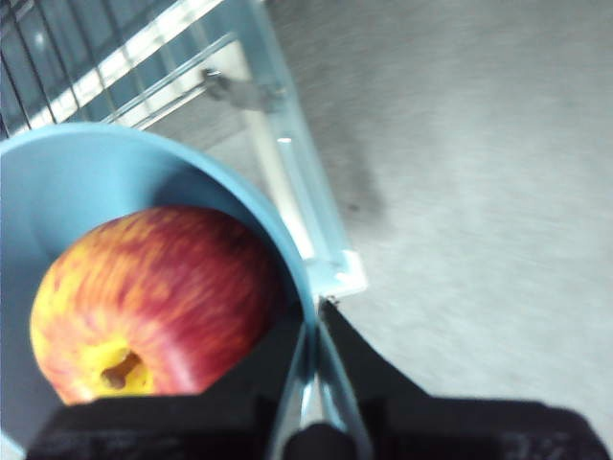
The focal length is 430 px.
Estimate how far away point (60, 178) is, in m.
0.139
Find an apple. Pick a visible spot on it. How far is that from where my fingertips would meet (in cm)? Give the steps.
Where the fingertips would meet: at (313, 311), depth ≈ 13.4 cm
Apple: at (153, 302), depth ≈ 11.0 cm
Ahead = object depth − fingertip depth = 11.0 − 13.4 = -2.4 cm
Right of the fingertips ≈ -4.1 cm
Down from the fingertips ≈ -0.7 cm
Distance = √(ahead² + right² + down²) = √((-2.4)² + (-4.1)² + (-0.7)²) = 4.8 cm
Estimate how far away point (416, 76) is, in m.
0.235
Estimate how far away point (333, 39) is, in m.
0.252
